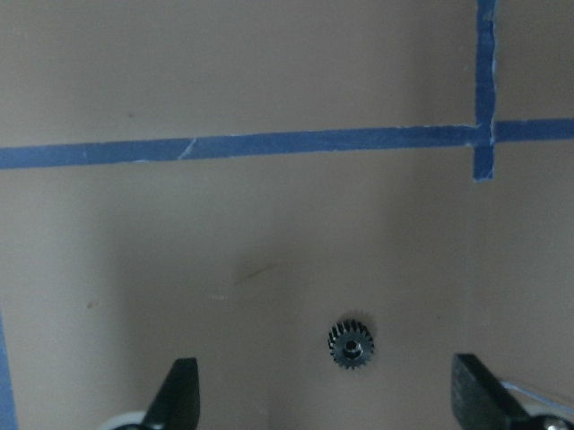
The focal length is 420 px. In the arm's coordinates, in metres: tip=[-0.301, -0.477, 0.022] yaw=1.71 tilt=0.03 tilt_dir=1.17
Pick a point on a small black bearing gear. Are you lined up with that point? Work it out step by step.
Small black bearing gear: pixel (352, 347)
Where the gripper would land: (312, 320)
Gap right in the picture ≈ 0.019 m
Gap up in the picture ≈ -0.013 m
Picture right, in the arm's axes = (cos(yaw), sin(yaw)) = (cos(1.71), sin(1.71)) = (-0.139, 0.990)
Picture up, in the arm's axes = (-sin(yaw), cos(yaw)) = (-0.990, -0.139)
Move = gap right × picture right + gap up × picture up = 0.019 × (-0.139, 0.990) + (-0.013) × (-0.990, -0.139) = (0.010, 0.021) m
Target = tip + move = (-0.301, -0.477) + (0.010, 0.021) = (-0.291, -0.456) m
Distance to move = √(0.010² + 0.021²) = 0.023 m
Lined up (within 0.02 m)? 0.023 ≥ 0.02, so no
